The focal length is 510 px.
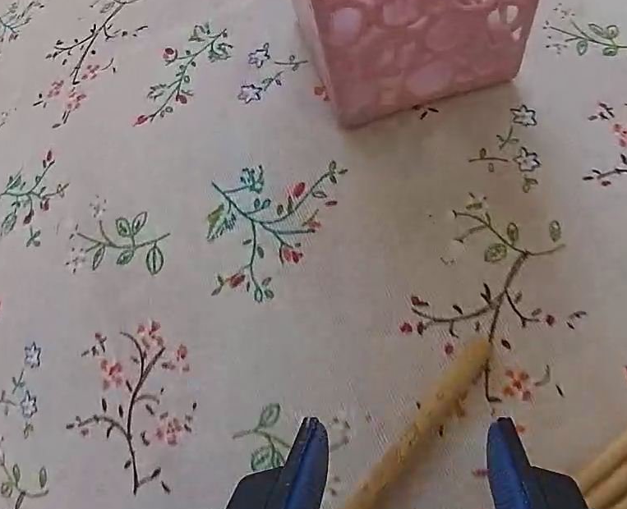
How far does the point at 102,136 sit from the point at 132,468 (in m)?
0.13

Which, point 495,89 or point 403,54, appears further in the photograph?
point 495,89

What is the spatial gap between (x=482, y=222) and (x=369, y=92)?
2.18 inches

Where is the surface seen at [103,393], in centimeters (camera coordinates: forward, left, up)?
(16.1, 7.5, -4.5)

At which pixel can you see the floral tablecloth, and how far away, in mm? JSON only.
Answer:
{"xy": [99, 200], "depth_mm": 184}

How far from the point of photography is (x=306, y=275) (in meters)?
0.16

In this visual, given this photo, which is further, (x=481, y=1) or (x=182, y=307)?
(x=182, y=307)

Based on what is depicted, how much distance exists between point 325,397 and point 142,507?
0.242ft

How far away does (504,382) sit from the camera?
14.0 cm

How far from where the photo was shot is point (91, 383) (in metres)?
0.16

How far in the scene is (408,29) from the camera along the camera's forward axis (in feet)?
0.42

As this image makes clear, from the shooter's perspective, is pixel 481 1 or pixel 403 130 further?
pixel 403 130

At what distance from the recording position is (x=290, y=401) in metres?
0.15

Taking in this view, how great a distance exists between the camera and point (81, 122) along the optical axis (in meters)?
0.20

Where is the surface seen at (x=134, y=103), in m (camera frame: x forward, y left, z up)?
(0.195, 0.076, 0.063)

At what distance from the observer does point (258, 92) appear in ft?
0.61

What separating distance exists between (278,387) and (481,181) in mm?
93

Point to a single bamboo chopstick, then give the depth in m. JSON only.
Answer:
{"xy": [412, 438], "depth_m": 0.139}

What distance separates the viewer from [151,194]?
180 mm
